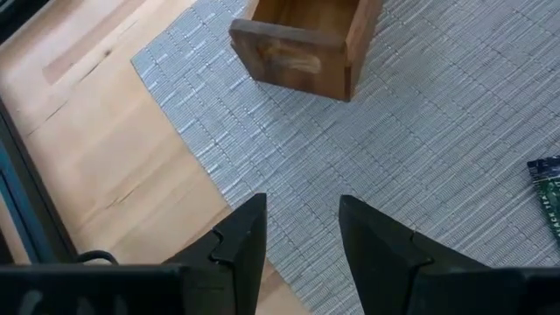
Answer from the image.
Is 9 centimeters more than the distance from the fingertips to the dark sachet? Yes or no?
no
